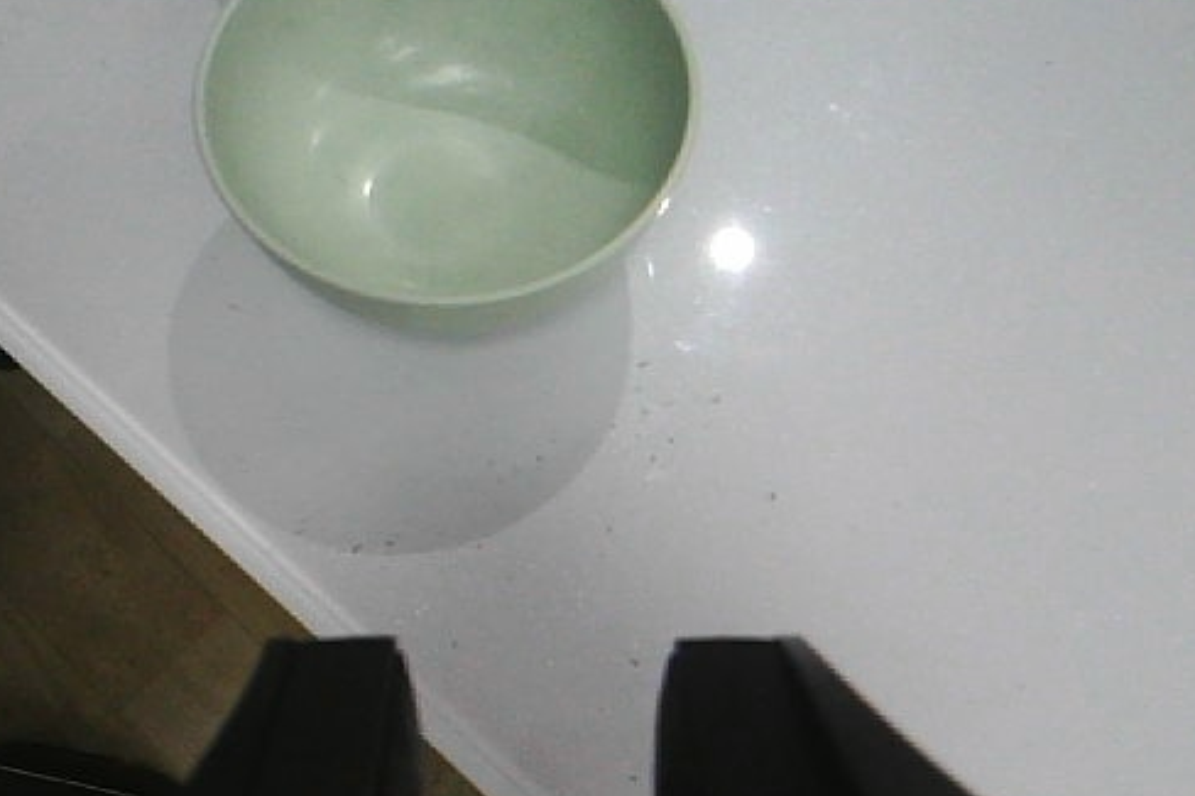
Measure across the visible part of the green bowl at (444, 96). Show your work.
True span ≈ 12.7 cm
Edge pixels: (197, 102), (689, 102)
Span in pixels = 689 − 197 = 492 px
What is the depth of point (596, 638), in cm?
32.2
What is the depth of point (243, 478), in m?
0.340
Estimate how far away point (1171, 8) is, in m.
0.411
